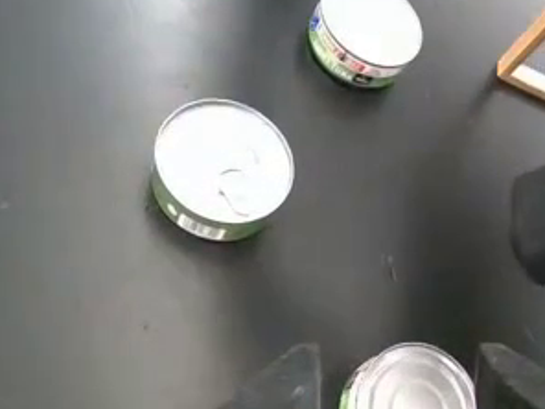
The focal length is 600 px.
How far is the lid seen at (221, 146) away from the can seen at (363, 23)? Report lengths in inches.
6.7 inches
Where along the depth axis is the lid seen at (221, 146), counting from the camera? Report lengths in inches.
14.4 inches
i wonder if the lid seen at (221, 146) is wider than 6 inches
no
